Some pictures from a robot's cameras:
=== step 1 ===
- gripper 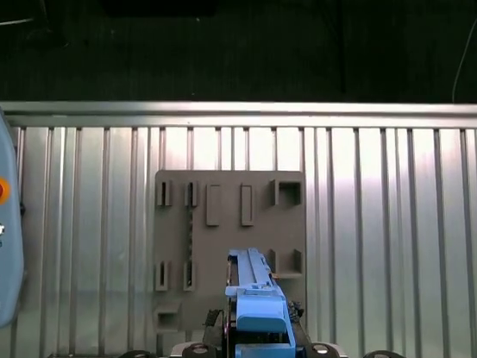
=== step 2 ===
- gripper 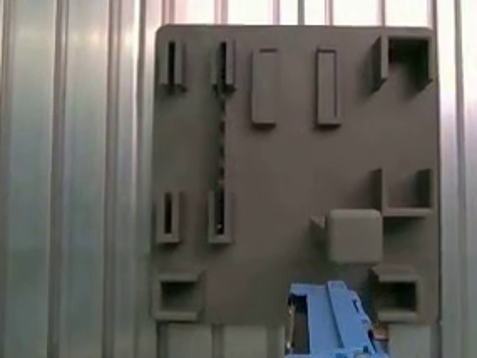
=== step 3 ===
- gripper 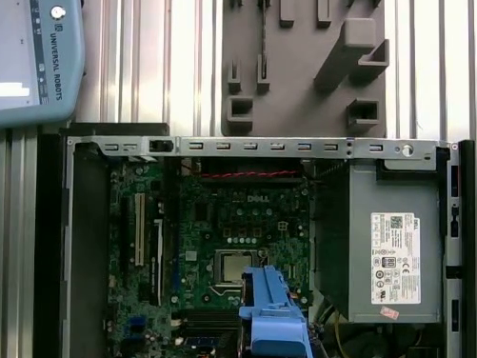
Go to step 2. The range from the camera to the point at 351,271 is 0.470 m.
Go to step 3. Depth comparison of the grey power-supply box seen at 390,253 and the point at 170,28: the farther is the point at 170,28.
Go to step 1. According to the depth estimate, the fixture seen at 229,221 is 0.465 m from the camera.
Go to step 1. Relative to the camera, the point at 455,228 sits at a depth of 0.489 m.
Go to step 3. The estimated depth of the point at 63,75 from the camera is 0.448 m.
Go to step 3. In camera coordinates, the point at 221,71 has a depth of 0.482 m.
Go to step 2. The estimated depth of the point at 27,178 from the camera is 0.499 m.
